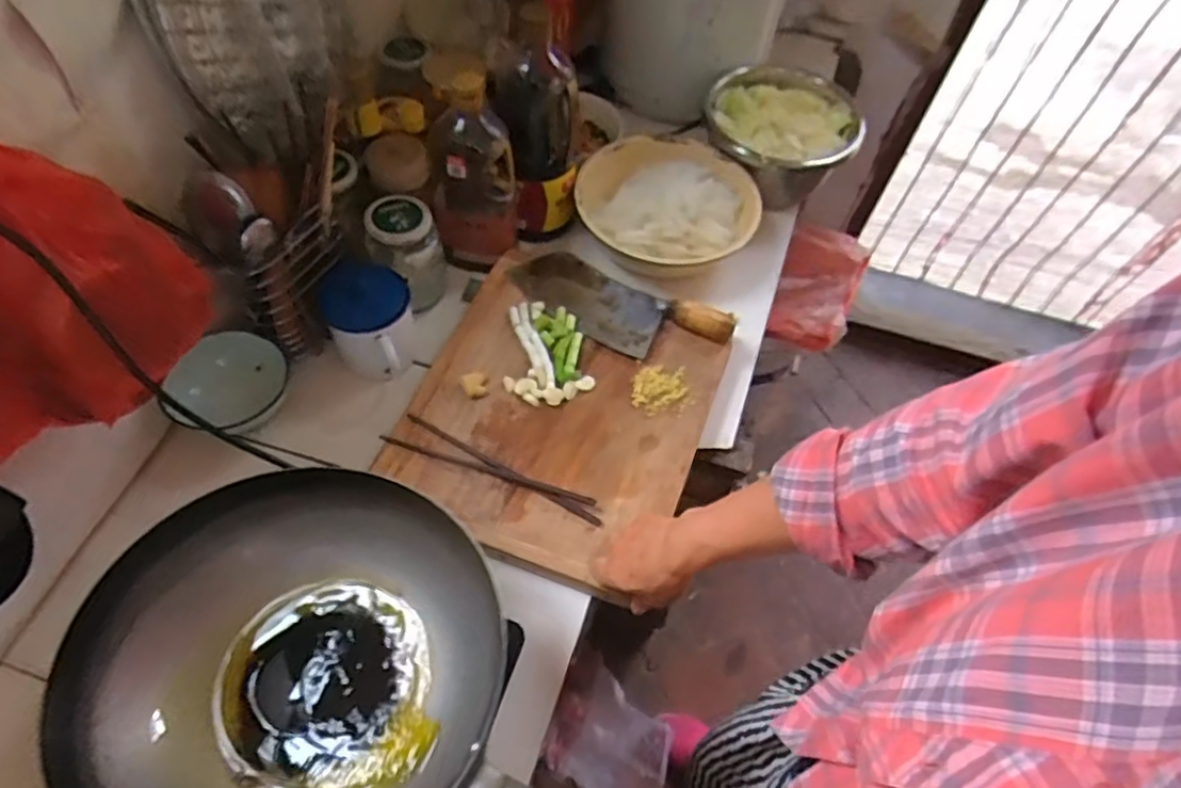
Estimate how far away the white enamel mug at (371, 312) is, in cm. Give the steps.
Endpoints: (368, 260), (368, 379)
Real span ≈ 13.7 cm
Span in the image = 379 − 260 = 119 px
Focal length ≈ 660 px
Distance from the camera = focal length × real span ÷ span in the image = 660 × 13.7 ÷ 119 = 76.0 cm
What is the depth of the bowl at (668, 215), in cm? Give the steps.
Endpoints: (574, 203), (763, 204)
Real span ≈ 25.3 cm
Span in the image = √((763 − 574)² + (204 − 203)²) = 189 px
Distance from the camera = focal length × real span ÷ span in the image = 660 × 25.3 ÷ 189 = 88.3 cm
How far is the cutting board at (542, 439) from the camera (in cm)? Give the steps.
Endpoints: (426, 370), (686, 486)
Real span ≈ 31.5 cm
Span in the image = √((686 − 426)² + (486 − 370)²) = 285 px
Distance from the camera = focal length × real span ÷ span in the image = 660 × 31.5 ÷ 285 = 72.9 cm
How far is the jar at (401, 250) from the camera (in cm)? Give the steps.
Endpoints: (388, 195), (424, 312)
Real span ≈ 14.7 cm
Span in the image = √((424 − 388)² + (312 − 195)²) = 122 px
Distance from the camera = focal length × real span ÷ span in the image = 660 × 14.7 ÷ 122 = 79.5 cm
